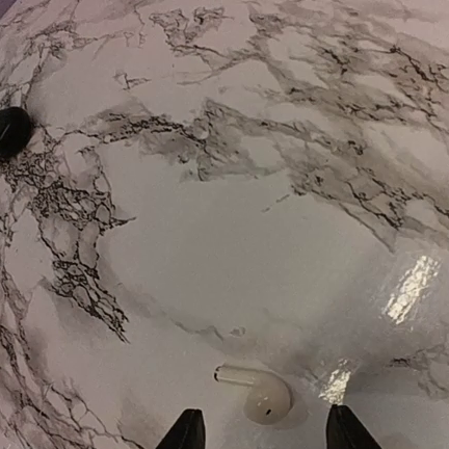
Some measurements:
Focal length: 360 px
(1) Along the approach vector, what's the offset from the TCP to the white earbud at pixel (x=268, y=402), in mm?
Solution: Close to 25 millimetres.
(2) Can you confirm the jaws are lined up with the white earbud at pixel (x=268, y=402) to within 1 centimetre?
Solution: No
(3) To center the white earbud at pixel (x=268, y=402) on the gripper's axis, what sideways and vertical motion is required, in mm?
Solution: You'd move 1 millimetre right and 21 millimetres down.
